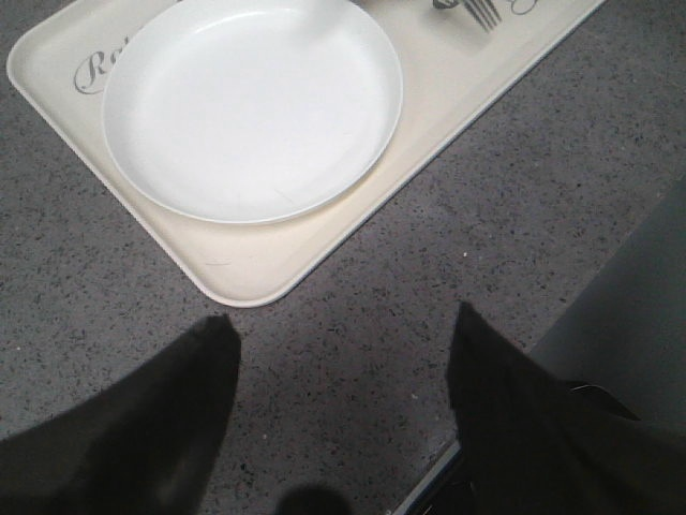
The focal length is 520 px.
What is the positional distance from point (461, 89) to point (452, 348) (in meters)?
0.26

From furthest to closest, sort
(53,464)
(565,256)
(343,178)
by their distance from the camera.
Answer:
(343,178)
(565,256)
(53,464)

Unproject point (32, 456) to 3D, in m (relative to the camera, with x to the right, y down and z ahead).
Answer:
(-0.039, 0.028, 0.067)

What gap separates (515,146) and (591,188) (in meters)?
0.05

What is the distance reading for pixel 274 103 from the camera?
0.34m

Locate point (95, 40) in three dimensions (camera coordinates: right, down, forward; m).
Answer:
(-0.175, -0.136, 0.374)

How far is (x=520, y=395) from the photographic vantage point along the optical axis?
86 mm

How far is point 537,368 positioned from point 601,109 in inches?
11.27

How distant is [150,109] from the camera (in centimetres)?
34.2

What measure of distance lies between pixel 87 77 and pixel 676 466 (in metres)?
0.39

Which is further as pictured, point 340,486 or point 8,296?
point 8,296

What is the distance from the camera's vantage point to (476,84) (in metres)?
0.34

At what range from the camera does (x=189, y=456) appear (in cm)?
9.3

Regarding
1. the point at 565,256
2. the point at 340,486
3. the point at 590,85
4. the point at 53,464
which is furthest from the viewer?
the point at 590,85

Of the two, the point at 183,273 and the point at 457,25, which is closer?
the point at 183,273

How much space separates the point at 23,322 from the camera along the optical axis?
290 mm

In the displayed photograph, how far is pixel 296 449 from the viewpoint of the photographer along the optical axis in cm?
25.4

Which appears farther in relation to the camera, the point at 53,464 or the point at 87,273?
the point at 87,273

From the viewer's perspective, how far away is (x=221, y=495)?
0.812 feet

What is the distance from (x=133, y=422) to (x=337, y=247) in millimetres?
224

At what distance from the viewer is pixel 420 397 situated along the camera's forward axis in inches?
10.29

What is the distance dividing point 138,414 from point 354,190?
243 mm

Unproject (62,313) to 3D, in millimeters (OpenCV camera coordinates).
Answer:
(-154, 44, 291)
